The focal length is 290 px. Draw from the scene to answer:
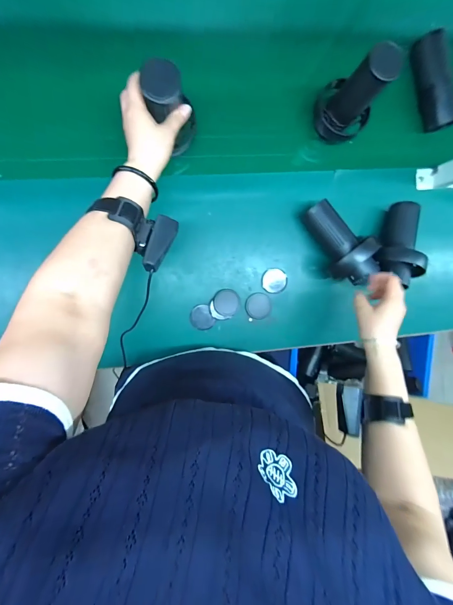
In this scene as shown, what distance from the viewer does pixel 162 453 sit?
0.198 metres

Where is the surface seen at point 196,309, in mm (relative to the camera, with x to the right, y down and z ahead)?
(-58, 13, 564)

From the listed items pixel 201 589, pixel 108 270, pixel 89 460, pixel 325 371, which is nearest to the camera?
pixel 201 589

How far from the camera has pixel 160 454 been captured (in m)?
0.198

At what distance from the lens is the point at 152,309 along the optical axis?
0.543 m

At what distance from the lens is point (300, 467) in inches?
9.07

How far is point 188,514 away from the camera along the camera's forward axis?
17.5 centimetres

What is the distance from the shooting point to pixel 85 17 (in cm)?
69.8

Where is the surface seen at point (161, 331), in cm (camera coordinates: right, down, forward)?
(-12.3, 5.4, 55.2)

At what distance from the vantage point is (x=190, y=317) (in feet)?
1.852

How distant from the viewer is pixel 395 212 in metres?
0.563

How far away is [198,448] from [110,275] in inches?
7.89

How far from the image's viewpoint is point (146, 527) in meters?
0.167

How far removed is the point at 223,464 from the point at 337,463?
10.1 centimetres

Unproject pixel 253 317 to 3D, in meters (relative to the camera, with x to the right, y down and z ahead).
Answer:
(0.053, 0.029, 0.578)

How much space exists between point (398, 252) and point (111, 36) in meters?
0.880

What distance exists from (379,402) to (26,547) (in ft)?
1.331

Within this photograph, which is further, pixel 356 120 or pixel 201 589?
pixel 356 120

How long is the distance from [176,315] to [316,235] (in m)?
0.304

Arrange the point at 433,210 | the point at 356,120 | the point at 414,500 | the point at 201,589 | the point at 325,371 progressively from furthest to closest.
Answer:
the point at 325,371
the point at 433,210
the point at 356,120
the point at 414,500
the point at 201,589

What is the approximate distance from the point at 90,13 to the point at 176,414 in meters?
0.953

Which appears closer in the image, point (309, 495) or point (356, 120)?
point (309, 495)

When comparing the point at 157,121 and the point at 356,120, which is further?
the point at 356,120
